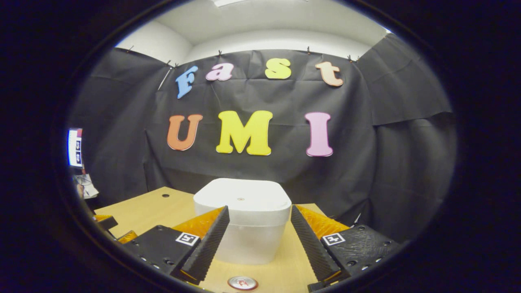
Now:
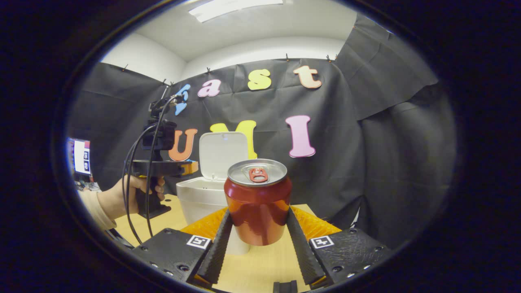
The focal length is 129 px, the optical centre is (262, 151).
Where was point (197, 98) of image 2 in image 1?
[205, 81]
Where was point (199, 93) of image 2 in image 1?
[208, 76]
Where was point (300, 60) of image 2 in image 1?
[322, 55]
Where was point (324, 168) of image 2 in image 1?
[337, 169]
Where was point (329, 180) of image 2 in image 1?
[340, 181]
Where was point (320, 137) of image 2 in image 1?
[337, 138]
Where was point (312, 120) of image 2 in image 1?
[332, 119]
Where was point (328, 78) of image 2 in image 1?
[349, 78]
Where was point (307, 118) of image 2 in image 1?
[327, 116]
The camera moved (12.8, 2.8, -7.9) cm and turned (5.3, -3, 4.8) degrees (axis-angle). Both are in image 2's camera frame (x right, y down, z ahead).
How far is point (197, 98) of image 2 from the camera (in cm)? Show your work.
Match in image 1: (205, 81)
Lens distortion: too large to triangulate
Estimated depth ~ 97.9 cm
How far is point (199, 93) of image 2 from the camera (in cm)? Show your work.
Match in image 1: (208, 76)
Lens distortion: too large to triangulate
Estimated depth ~ 98.3 cm
